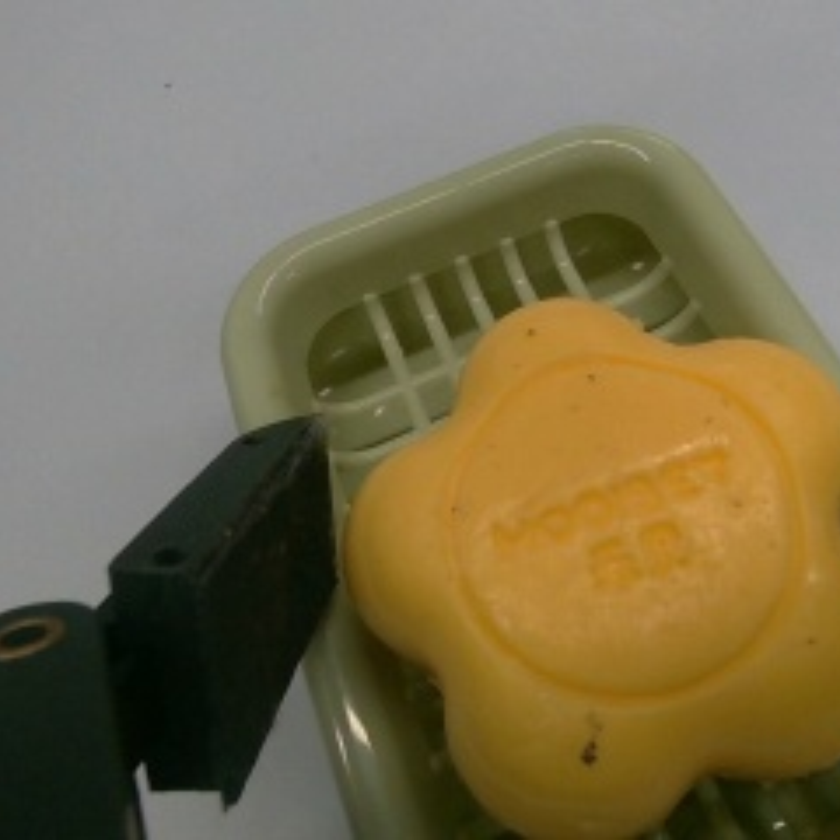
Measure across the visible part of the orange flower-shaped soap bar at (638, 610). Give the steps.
True size: about 5.2 cm
Opposite edges: (534, 310), (696, 776)
Size in pixels = sqrt((696 - 534)^2 + (776 - 310)^2) = 493 px
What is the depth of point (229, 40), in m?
0.197
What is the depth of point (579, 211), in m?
0.137
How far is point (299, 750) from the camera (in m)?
0.126
